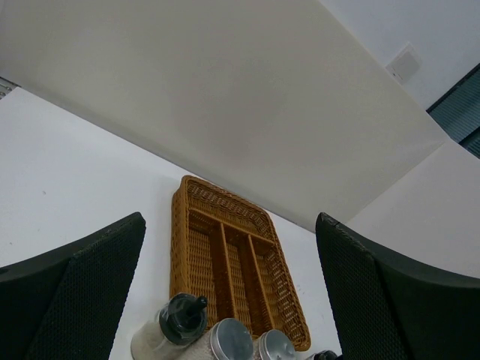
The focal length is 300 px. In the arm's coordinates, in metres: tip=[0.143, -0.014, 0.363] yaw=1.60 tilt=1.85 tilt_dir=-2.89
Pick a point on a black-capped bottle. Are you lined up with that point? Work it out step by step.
Black-capped bottle: at (180, 319)
Going straight down, the gripper lands: below the picture
Error right in the picture: about 0.098 m
Error up in the picture: about 0.115 m
Picture right, in the arm's axes = (cos(yaw), sin(yaw)) = (cos(1.60), sin(1.60)) = (-0.029, 1.000)
Picture up, in the arm's axes = (-sin(yaw), cos(yaw)) = (-1.000, -0.029)
Move = error right * picture right + error up * picture up = 0.098 * (-0.029, 1.000) + 0.115 * (-1.000, -0.029) = (-0.118, 0.095) m
Target = tip + move = (0.143, -0.014) + (-0.118, 0.095) = (0.025, 0.081) m
Length of the move = sqrt((-0.118)^2 + 0.095^2) = 0.151 m
Lined up (within 0.02 m)? 0.151 >= 0.02, so no
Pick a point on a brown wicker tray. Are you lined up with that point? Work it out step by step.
Brown wicker tray: at (180, 247)
Going straight down, the gripper lands: below the picture
Error right in the picture: about 0.097 m
Error up in the picture: about 0.298 m
Picture right, in the arm's axes = (cos(yaw), sin(yaw)) = (cos(1.60), sin(1.60)) = (-0.029, 1.000)
Picture up, in the arm's axes = (-sin(yaw), cos(yaw)) = (-1.000, -0.029)
Move = error right * picture right + error up * picture up = 0.097 * (-0.029, 1.000) + 0.298 * (-1.000, -0.029) = (-0.301, 0.088) m
Target = tip + move = (0.143, -0.014) + (-0.301, 0.088) = (-0.158, 0.074) m
Length of the move = sqrt((-0.301)^2 + 0.088^2) = 0.314 m
Lined up (within 0.02 m)? 0.314 >= 0.02, so no
